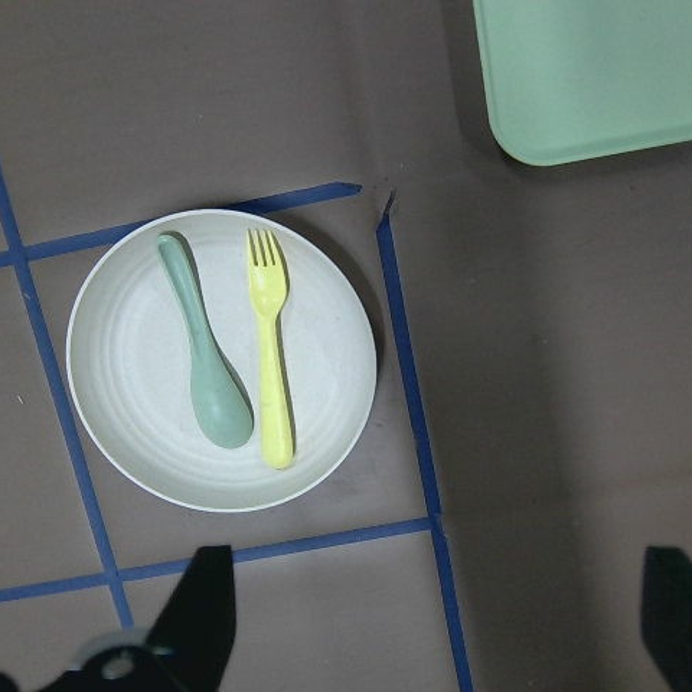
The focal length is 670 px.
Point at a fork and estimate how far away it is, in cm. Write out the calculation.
Pixel: (267, 273)
Edges: (264, 231), (282, 467)
Size in the image = sqrt((282 - 264)^2 + (467 - 231)^2) = 237 px
Actual size: about 15.8 cm
Depth = focal length * actual size / size in the image = 670 * 15.8 / 237 = 44.7 cm
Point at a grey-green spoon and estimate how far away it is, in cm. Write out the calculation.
Pixel: (218, 402)
Edges: (157, 243), (236, 446)
Size in the image = sqrt((236 - 157)^2 + (446 - 243)^2) = 218 px
Actual size: about 14.6 cm
Depth = focal length * actual size / size in the image = 670 * 14.6 / 218 = 44.9 cm
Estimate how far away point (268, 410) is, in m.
0.45
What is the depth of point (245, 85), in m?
0.42
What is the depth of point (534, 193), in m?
0.43
